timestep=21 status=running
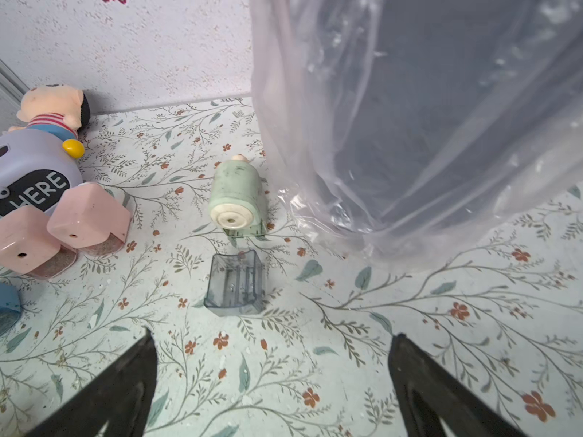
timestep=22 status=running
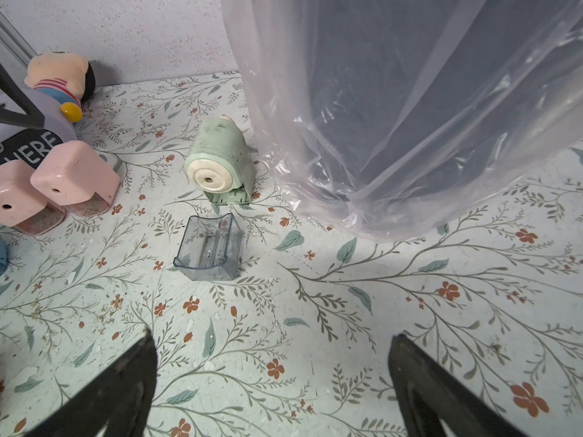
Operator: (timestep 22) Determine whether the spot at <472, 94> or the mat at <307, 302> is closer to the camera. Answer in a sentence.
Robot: The spot at <472, 94> is nearer.
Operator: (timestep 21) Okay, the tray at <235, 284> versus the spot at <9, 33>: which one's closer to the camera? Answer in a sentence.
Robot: The tray at <235, 284> is the nearer one.
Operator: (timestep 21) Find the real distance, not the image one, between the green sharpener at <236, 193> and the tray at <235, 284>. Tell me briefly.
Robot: Close to 109 mm.
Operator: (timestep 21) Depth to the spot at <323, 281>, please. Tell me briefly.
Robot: About 289 mm from the camera.
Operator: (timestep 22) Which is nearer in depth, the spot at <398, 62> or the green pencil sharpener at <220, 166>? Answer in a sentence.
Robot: The closer one is the spot at <398, 62>.
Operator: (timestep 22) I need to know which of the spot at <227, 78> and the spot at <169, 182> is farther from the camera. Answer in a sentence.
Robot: It would be the spot at <227, 78>.
